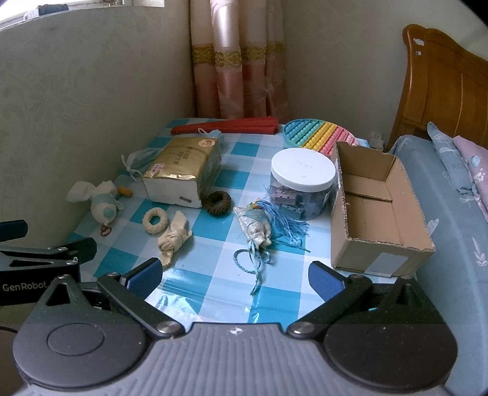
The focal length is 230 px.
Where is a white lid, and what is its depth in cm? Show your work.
Location: (302, 169)
Edges: (271, 162), (334, 177)
Span in the image = √((334 − 271)² + (177 − 162)²) = 65 px
Actual span ≈ 9.2 cm
Distance from the camera = focal length × actual span / span in the image = 230 × 9.2 / 65 = 32.6 cm
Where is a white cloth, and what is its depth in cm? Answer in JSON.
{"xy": [171, 239], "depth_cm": 27.8}
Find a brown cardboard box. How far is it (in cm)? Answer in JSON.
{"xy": [380, 235], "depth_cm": 29.7}
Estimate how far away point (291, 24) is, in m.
0.805
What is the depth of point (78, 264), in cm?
9.5
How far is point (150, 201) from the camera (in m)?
0.366
